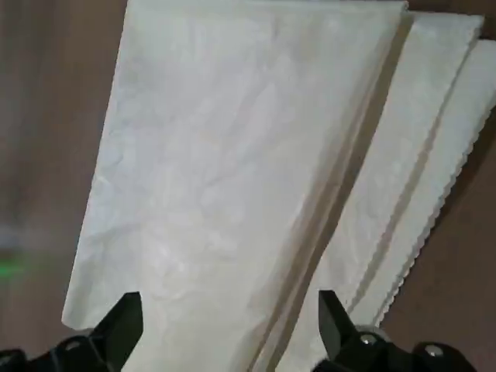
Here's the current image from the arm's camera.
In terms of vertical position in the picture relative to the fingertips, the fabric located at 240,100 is further up.
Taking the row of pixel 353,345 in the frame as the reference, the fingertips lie above it.
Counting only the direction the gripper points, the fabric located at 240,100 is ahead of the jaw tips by 5 in.
